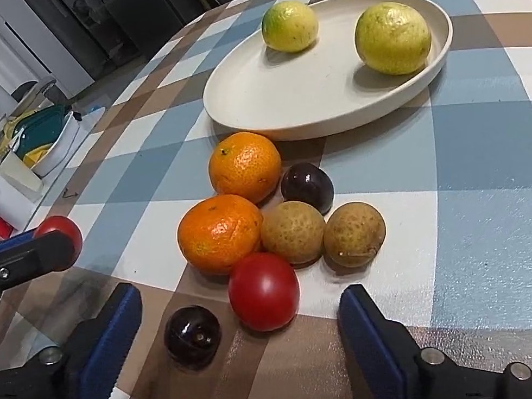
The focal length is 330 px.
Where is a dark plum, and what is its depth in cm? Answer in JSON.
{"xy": [192, 337], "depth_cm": 13.2}
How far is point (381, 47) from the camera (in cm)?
16.7
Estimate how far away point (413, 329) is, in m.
0.11
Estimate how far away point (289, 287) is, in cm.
12.5
